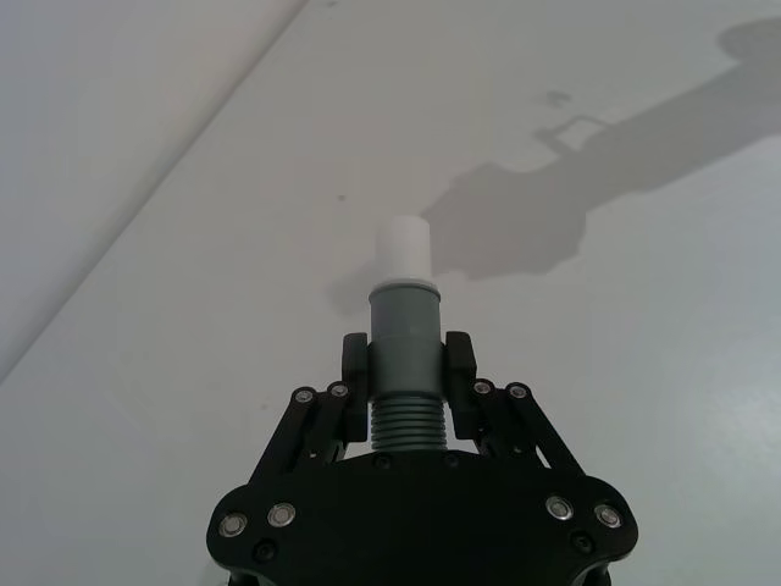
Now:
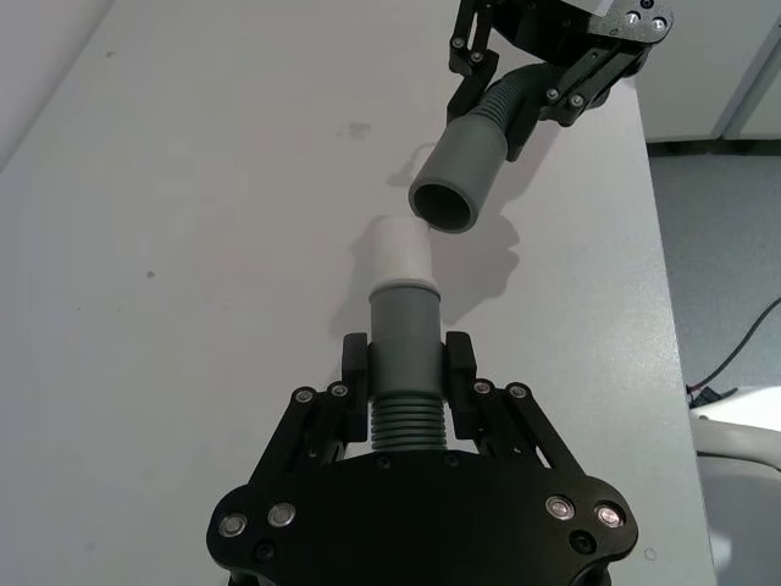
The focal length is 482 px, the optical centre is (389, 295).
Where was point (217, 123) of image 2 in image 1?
[433, 78]
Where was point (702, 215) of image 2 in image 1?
out of view
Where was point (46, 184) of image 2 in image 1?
[285, 110]
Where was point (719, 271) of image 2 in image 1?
out of view
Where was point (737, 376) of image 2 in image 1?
out of view
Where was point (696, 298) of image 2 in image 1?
out of view
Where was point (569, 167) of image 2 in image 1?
out of view
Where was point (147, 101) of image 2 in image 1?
[373, 51]
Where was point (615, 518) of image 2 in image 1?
on the gripper
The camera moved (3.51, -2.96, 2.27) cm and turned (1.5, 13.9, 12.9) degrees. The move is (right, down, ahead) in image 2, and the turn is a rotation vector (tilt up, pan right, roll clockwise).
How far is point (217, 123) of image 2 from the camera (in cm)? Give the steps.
In image 1: (433, 78)
Lens distortion: small
Without the rotation = (433, 78) rotated by (-1.5, -13.9, -12.9) degrees = (268, 98)
Parallax in x = 268 − 217 = 51 px
Pixels from centre = 268 − 389 = -121 px
Depth = (focal length × move right − pixels from centre × move ahead) ÷ parallax = (482 × 3.51 − (-121) × 2.27) ÷ 51 = (1691.82 − (-274.67)) ÷ 51 = 1966.49 ÷ 51 = 38.6 cm
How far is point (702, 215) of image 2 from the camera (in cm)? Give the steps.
In image 1: out of view, so can't triangulate
Estimated depth ≈ 118.1 cm
